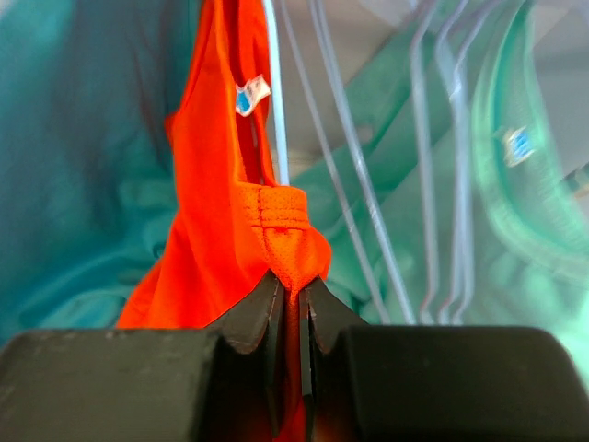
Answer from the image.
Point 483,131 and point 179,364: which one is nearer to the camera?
point 179,364
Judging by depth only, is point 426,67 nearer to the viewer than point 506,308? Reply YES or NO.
NO
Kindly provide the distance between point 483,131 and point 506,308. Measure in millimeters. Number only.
133
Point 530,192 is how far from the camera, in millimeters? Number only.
246
